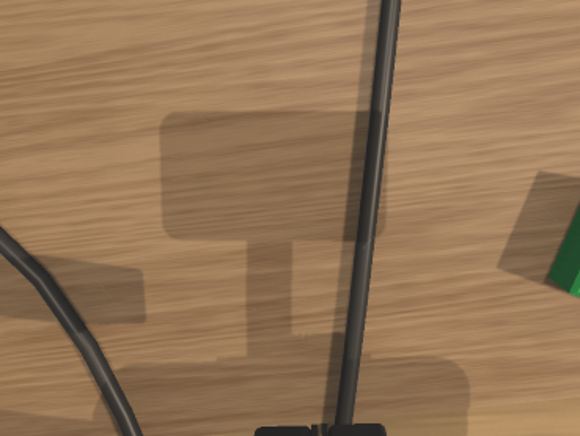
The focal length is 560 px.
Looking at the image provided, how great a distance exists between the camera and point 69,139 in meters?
0.186

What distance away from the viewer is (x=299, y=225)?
0.187m

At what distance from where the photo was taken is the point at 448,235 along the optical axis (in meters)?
0.184

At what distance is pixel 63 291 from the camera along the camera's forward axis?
19.7 centimetres

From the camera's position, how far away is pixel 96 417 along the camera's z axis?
20.6 cm

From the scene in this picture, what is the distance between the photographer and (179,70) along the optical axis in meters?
0.179

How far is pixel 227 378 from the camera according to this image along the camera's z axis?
0.199 metres

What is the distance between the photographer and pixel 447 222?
0.183 metres
